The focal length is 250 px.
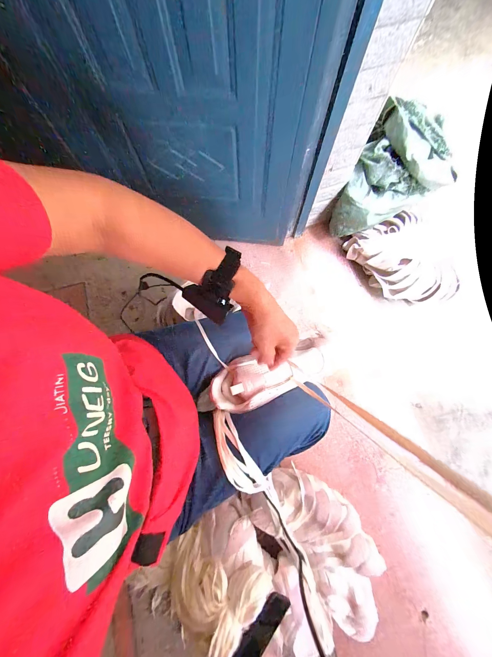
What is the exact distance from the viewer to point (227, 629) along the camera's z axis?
549 mm

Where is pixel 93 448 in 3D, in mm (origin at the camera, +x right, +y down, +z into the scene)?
(-123, 97, 200)

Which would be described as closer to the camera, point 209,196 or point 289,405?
point 289,405

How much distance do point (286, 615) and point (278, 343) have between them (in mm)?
740

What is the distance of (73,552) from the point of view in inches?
5.95

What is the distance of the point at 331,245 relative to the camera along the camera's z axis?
1.048m

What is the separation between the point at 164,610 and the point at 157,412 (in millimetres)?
841

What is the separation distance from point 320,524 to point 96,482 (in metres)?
0.660

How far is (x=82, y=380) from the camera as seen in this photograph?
19.6 centimetres

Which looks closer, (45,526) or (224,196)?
(45,526)

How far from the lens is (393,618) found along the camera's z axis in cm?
75.3

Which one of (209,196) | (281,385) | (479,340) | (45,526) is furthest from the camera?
(479,340)

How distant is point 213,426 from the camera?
0.443 m

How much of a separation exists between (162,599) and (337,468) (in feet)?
2.194

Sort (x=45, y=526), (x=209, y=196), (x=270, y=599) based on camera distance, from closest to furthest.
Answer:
(x=45, y=526) < (x=270, y=599) < (x=209, y=196)

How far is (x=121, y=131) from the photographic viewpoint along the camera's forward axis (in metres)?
0.561

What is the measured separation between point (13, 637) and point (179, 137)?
78.4 centimetres

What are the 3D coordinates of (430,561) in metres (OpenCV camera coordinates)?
(0.568, 0.717, 0.761)

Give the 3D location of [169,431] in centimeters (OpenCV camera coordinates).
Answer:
(-10.5, 14.1, 33.9)

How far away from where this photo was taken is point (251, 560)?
64.4 cm

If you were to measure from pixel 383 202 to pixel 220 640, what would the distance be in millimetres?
1309

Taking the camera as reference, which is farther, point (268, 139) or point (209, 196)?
point (209, 196)

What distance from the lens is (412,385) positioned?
936 mm
